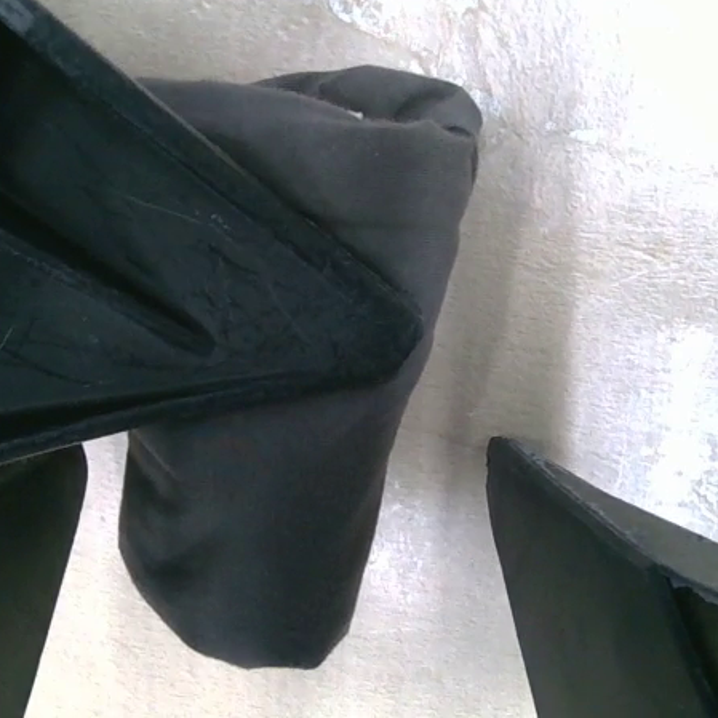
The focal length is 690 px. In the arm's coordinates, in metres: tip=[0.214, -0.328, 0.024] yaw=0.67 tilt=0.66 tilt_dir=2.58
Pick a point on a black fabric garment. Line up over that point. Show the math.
Black fabric garment: at (255, 485)
Going straight down, the gripper lands at: (283, 451)
Offset right in the image: about 0.004 m
Offset up in the image: about 0.006 m, ignoring height (the point only appears below the landing spot because of the viewpoint)
Image right, in the arm's axes = (cos(yaw), sin(yaw)) = (cos(0.67), sin(0.67)) = (0.784, 0.621)
Image up, in the arm's axes = (-sin(yaw), cos(yaw)) = (-0.621, 0.784)
Move = offset right * image right + offset up * image up = 0.004 * (0.784, 0.621) + 0.006 * (-0.621, 0.784) = (-0.001, 0.007) m
Goal = tip + move = (0.214, -0.328) + (-0.001, 0.007) = (0.213, -0.321) m
Length of the move = sqrt((-0.001)^2 + 0.007^2) = 0.007 m
Lined up before moving (within 0.02 m)? 0.007 < 0.02, so yes
